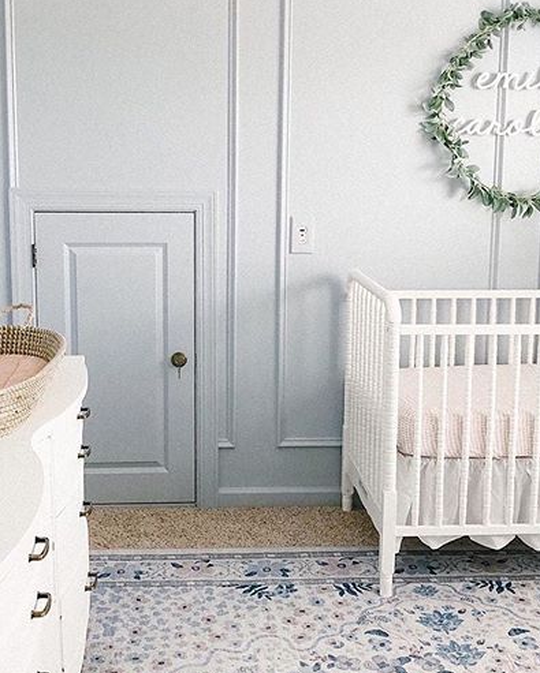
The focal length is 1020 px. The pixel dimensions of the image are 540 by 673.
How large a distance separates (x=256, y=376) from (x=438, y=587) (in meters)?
1.05

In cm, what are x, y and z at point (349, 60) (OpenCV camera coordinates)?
(29, -100, 366)

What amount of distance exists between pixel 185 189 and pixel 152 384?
745mm

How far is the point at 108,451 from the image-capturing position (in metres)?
3.86

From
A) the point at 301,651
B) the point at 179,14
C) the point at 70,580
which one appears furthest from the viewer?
the point at 179,14

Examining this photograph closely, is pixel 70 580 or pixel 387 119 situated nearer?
pixel 70 580

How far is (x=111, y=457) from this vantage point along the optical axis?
3868 mm

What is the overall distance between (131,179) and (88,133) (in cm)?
23

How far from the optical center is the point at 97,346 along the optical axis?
378cm

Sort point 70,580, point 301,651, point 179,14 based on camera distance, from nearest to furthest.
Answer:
point 70,580
point 301,651
point 179,14

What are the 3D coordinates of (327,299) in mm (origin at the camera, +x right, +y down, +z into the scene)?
(215, -139, 3827)

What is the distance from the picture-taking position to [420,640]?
9.65 ft

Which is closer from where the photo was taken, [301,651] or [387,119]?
[301,651]

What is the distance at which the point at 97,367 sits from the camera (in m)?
3.79

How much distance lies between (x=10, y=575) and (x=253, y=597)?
1647mm

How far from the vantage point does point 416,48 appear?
3.68m

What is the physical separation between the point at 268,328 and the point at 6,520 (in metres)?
2.21

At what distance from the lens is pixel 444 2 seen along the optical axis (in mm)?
3660

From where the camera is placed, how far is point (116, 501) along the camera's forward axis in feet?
12.8

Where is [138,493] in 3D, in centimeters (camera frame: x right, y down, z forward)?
(-50, 60, 390)

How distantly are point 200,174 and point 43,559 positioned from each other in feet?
6.87

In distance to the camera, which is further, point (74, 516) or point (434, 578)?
point (434, 578)

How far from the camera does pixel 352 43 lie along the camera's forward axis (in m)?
3.65
